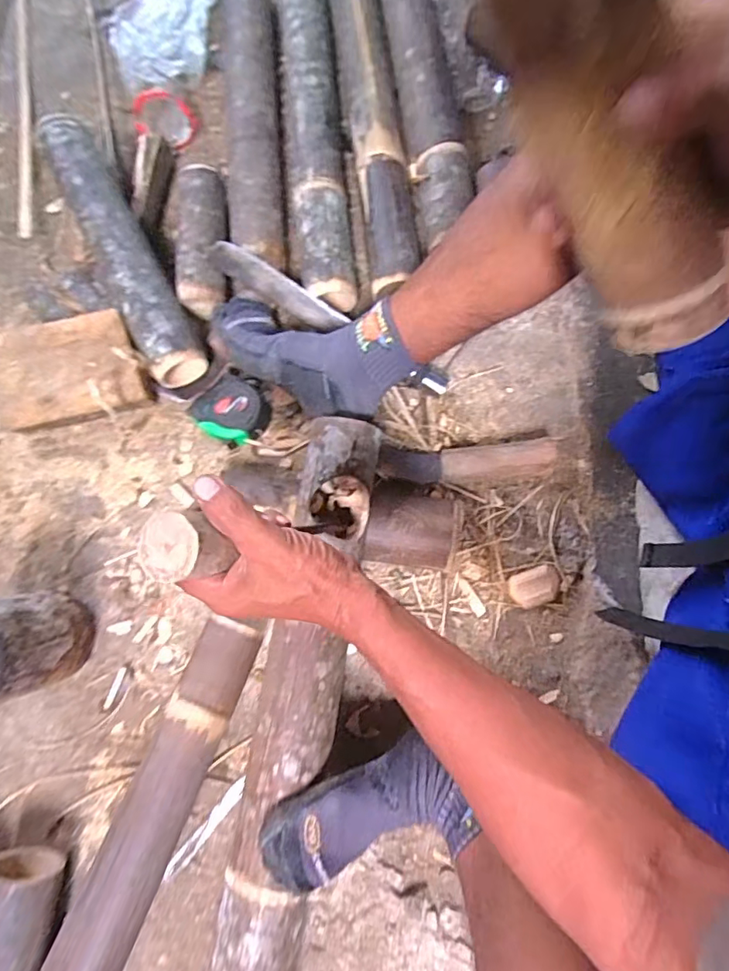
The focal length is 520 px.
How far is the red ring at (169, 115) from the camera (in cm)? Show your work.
Opposite edges: (132, 104), (198, 130)
Physical span ≈ 9.6 cm
Apparent span = sqrt((198 - 132)^2 + (130 - 104)^2) = 71 px
Distance from the camera = focal length * physical span / apparent span = 520 * 9.6 / 71 = 70.3 cm
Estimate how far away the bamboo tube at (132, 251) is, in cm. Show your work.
Opposite edges: (49, 114), (190, 384)
Physical span ≈ 36.4 cm
Apparent span = sqrt((190 - 49)^2 + (384 - 114)^2) = 305 px
Distance from the camera = focal length * physical span / apparent span = 520 * 36.4 / 305 = 62.1 cm
